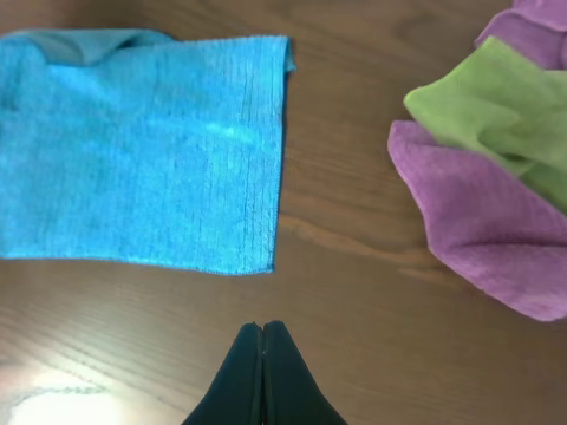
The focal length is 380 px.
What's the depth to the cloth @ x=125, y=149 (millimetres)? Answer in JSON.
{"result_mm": 375}

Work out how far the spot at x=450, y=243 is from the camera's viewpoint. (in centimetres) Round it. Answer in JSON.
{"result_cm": 35}

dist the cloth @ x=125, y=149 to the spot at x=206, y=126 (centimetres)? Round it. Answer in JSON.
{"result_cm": 8}

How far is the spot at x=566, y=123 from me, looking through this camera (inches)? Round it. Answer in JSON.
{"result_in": 14}

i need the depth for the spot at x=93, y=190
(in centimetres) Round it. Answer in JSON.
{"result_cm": 36}

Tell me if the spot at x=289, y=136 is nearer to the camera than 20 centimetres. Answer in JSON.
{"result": false}

